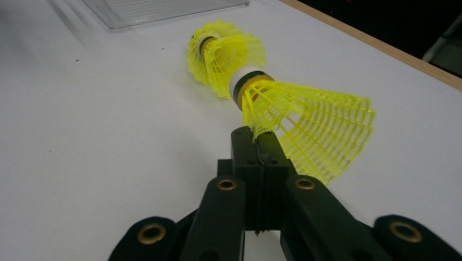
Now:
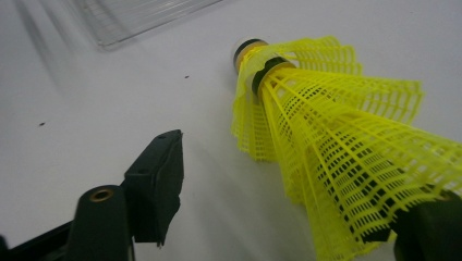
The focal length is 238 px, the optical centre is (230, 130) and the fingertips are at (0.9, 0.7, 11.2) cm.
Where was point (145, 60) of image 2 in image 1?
[138, 39]
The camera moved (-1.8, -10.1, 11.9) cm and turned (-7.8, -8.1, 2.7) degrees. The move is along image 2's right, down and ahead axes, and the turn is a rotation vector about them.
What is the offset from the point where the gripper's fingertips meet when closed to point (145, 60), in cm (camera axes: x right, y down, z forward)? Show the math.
Match in image 1: (138, 39)
Lens distortion: small
With the camera's turn undone = (138, 39) rotated by (7.8, 8.1, -2.7) degrees = (166, 9)
Shift in y = 9 − 60 = -51 px
Pixels from centre = 9 − 130 = -121 px
Depth = (focal length × move down − pixels from centre × move ahead) ÷ shift = (238 × (-10.1) − (-121) × 11.9) ÷ (-51) = (-2403.8 − (-1439.9)) ÷ (-51) = -963.9 ÷ (-51) = 18.9 cm
Right of the camera = (x − centre x) × depth ÷ focal length = (145 − 230) × 18.9 ÷ 238 = -6.7 cm
Down from the camera = (y − centre y) × depth ÷ focal length = (60 − 130) × 18.9 ÷ 238 = -5.6 cm
Offset = (right, down, depth) − fingertips = (-6.7, -5.6, 18.9) − (0.9, 0.7, 11.2) = (-7.6, -6.3, 7.7) cm
Between the fingers? no
